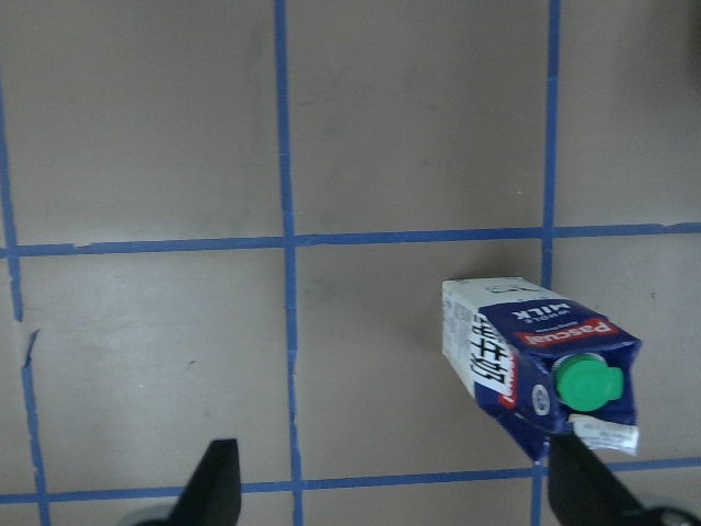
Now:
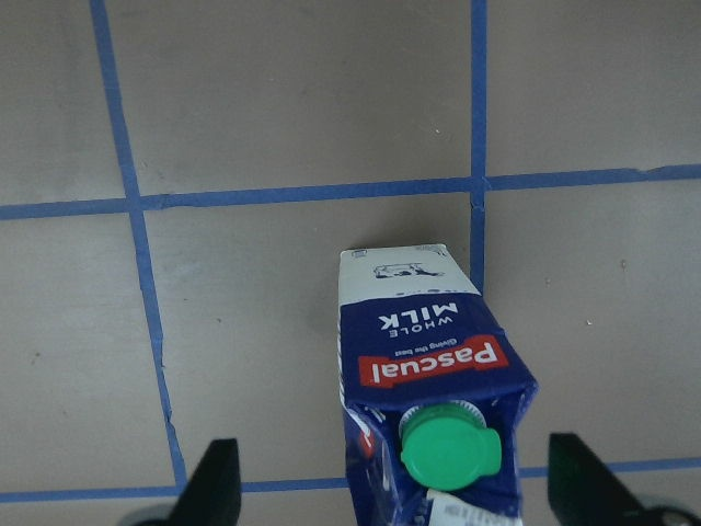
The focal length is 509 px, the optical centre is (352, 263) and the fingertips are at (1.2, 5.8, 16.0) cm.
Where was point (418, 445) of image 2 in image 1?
[569, 379]
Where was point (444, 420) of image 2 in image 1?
[585, 362]
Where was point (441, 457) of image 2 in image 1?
[585, 387]
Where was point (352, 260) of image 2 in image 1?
[458, 285]
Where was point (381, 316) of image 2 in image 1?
[513, 312]
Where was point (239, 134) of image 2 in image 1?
[374, 191]
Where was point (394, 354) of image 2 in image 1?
[536, 331]
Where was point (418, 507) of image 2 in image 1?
[565, 427]
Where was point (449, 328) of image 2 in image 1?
[568, 316]
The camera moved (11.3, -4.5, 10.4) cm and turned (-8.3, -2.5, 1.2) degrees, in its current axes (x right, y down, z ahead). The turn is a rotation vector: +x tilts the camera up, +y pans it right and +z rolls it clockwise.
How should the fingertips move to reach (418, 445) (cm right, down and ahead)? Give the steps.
In image 1: (569, 379)
Lens distortion: small
Corrected for the turn = (569, 379) rotated by (8.3, 2.5, -1.2) degrees = (592, 300)
Parallax in x = 592 - 418 = 174 px
Pixels from centre = 592 - 352 = 240 px
Depth = (focal length · move right - pixels from centre · move ahead) / parallax = (509 · 11.3 - 240 · 10.4) / 174 = (5751.7 - 2496) / 174 = 3255.7 / 174 = 18.7 cm
Right of the camera = (x - centre x) · depth / focal length = (418 - 352) · 18.7 / 509 = 2.4 cm
Down from the camera = (y - centre y) · depth / focal length = (445 - 263) · 18.7 / 509 = 6.7 cm
From the fingertips = (right, down, depth) - fingertips = (2.4, 6.7, 18.7) - (1.2, 5.8, 16.0) = (1.2, 0.9, 2.7) cm
Would closing now pinch that exact spot? no
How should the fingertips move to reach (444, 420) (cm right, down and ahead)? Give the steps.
In image 1: (585, 362)
Lens distortion: small
Corrected for the turn = (585, 362) rotated by (8.3, 2.5, -1.2) degrees = (609, 283)
Parallax in x = 609 - 444 = 165 px
Pixels from centre = 609 - 352 = 257 px
Depth = (focal length · move right - pixels from centre · move ahead) / parallax = (509 · 11.3 - 257 · 10.4) / 165 = (5751.7 - 2672.8) / 165 = 3078.9 / 165 = 18.7 cm
Right of the camera = (x - centre x) · depth / focal length = (444 - 352) · 18.7 / 509 = 3.4 cm
Down from the camera = (y - centre y) · depth / focal length = (420 - 263) · 18.7 / 509 = 5.8 cm
From the fingertips = (right, down, depth) - fingertips = (3.4, 5.8, 18.7) - (1.2, 5.8, 16.0) = (2.2, 0.0, 2.7) cm
Would closing now pinch that exact spot? no
